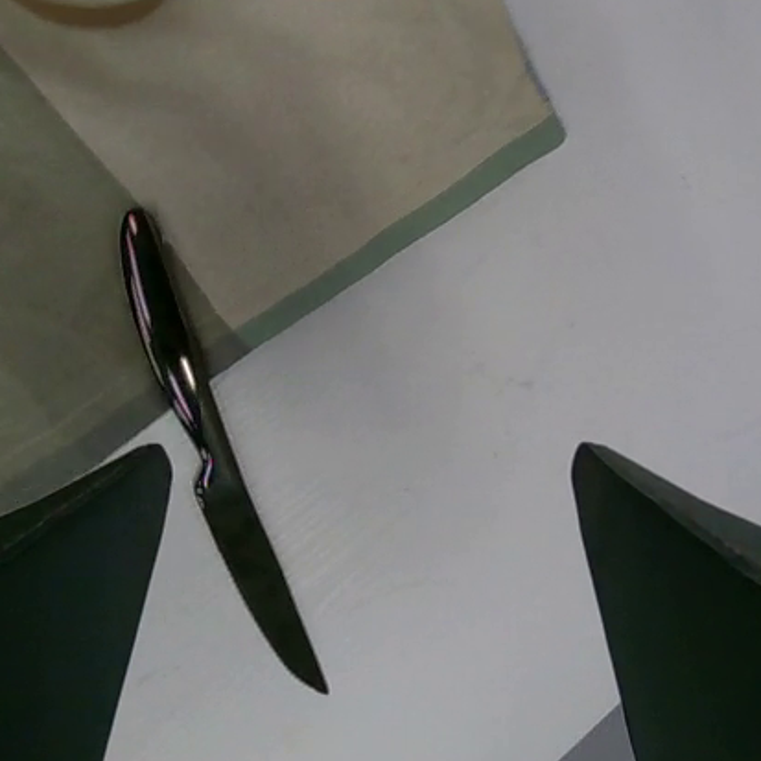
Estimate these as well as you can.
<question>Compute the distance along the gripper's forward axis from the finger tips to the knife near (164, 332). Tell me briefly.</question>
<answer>Looking down the gripper's axis, the fingertips are behind the knife near (164, 332) by 9.0cm.</answer>
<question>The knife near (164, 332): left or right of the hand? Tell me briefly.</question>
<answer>For alignment with the knife near (164, 332), the direction of travel is left.</answer>
